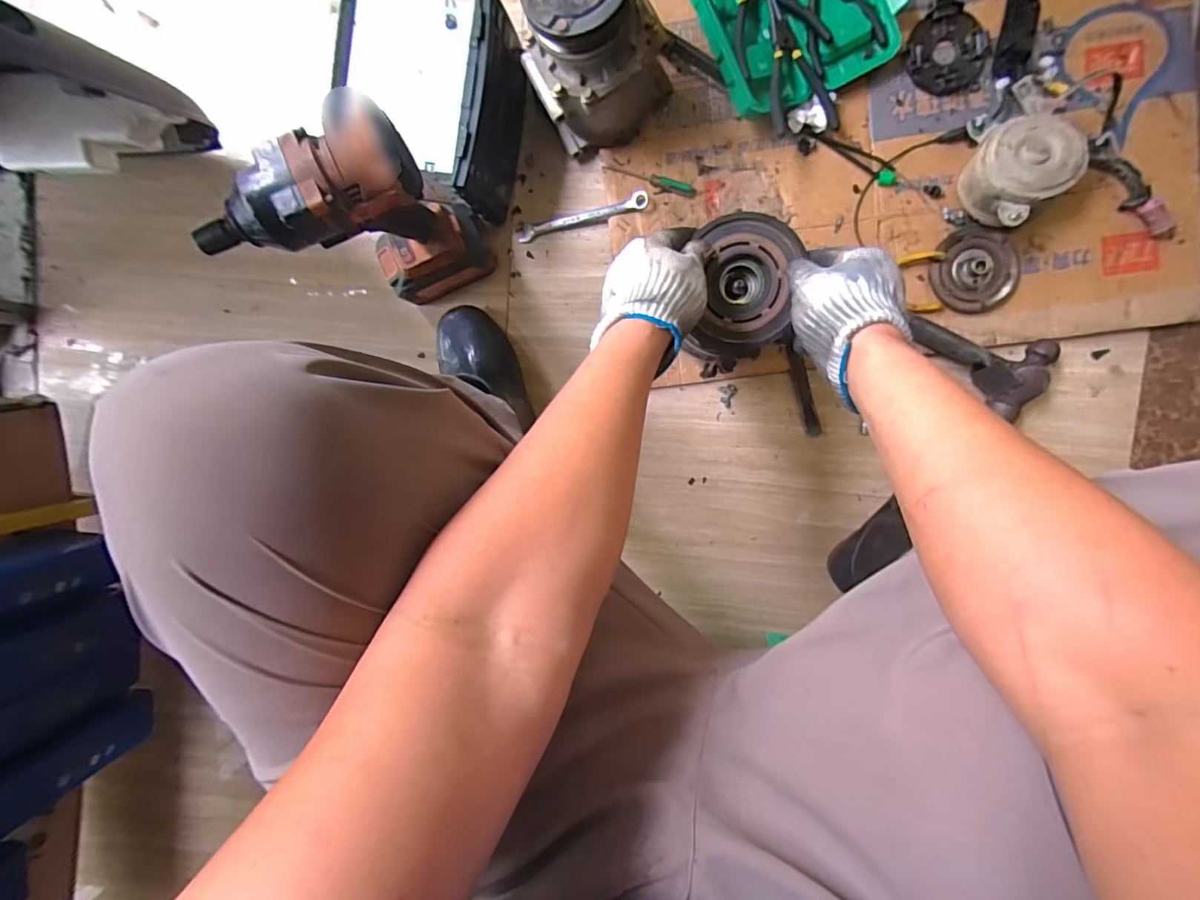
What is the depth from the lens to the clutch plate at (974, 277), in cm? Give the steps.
Edges: (928, 271), (1020, 271)
Physical size across the line of sight ≈ 11.1 cm
Apparent size = 1020 - 928 = 92 px
Focal length ≈ 510 px
Depth = focal length × physical size / apparent size = 510 × 11.1 / 92 = 61.5 cm
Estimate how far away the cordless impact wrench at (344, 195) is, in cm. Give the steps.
Edges: (273, 137), (423, 305)
Physical size across the line of sight ≈ 24.0 cm
Apparent size = √((423 - 273)² + (305 - 137)²) = 225 px
Depth = focal length × physical size / apparent size = 510 × 24.0 / 225 = 54.4 cm
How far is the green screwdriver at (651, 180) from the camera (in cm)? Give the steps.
Edges: (603, 169), (697, 191)
Physical size across the line of sight ≈ 12.3 cm
Apparent size = √((697 - 603)² + (191 - 169)²) = 97 px
Depth = focal length × physical size / apparent size = 510 × 12.3 / 97 = 64.7 cm
